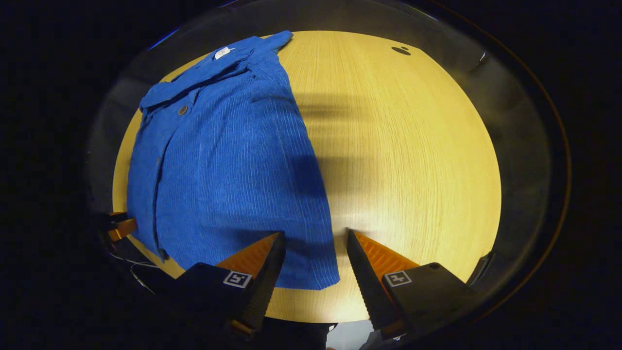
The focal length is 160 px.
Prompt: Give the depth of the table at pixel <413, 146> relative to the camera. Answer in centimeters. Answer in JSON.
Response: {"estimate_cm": 15.3}

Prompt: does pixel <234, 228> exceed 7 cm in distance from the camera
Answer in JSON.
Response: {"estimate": true}

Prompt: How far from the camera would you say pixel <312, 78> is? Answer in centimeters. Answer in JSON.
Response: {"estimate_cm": 18.4}

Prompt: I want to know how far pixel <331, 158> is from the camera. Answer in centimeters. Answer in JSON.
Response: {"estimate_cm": 15.4}

